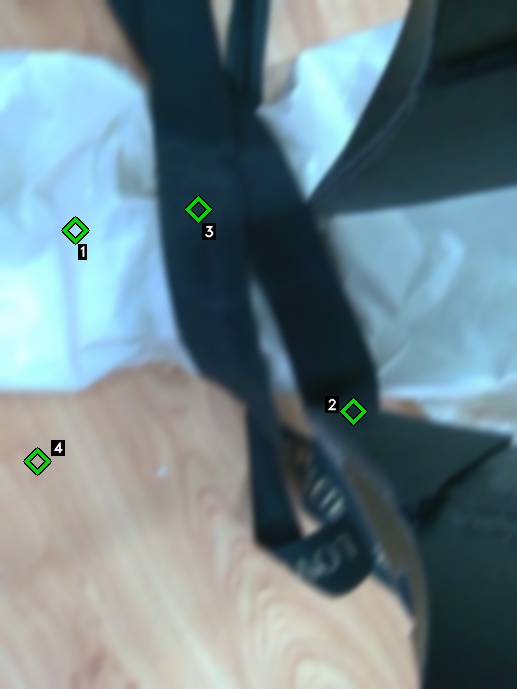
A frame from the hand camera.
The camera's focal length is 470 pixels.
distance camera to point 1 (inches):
5.6
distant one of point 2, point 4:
point 4
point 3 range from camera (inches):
5.5
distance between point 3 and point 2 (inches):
3.0
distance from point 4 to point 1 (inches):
4.1
